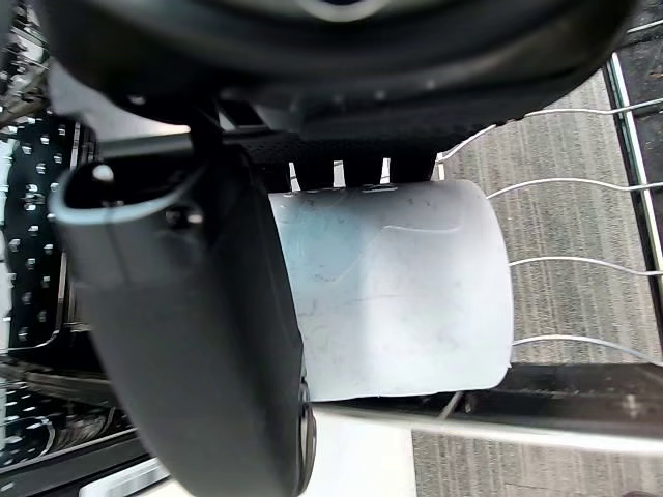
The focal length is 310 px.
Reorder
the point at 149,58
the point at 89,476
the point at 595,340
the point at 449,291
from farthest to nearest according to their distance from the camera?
1. the point at 595,340
2. the point at 89,476
3. the point at 449,291
4. the point at 149,58

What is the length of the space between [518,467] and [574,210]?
1.440 feet

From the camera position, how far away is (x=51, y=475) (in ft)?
0.53

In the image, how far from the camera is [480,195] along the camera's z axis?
3.87 inches

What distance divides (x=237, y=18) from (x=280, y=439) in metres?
0.07

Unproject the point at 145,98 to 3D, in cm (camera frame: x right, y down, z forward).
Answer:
(-3.0, -2.5, 4.9)

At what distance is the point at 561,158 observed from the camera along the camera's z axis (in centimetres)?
54.9

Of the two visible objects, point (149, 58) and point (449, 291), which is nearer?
point (149, 58)

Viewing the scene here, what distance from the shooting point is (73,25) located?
42mm

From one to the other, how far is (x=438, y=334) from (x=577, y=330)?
21.78 inches

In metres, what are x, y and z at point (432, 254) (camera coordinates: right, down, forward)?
(0.028, 0.000, 0.091)

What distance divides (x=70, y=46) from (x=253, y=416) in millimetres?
68

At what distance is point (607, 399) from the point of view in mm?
122

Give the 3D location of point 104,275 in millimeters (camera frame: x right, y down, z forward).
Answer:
(-33, 3, 44)

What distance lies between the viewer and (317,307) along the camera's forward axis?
0.09 m

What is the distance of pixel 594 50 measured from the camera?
4.0 centimetres

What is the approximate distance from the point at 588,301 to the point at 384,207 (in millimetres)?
569

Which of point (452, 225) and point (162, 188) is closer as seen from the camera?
point (162, 188)

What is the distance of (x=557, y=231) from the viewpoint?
535 mm

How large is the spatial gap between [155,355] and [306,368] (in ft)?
0.17

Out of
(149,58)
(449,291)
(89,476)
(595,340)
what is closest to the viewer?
(149,58)

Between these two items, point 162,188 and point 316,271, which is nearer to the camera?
point 162,188

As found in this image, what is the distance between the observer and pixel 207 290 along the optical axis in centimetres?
4.8
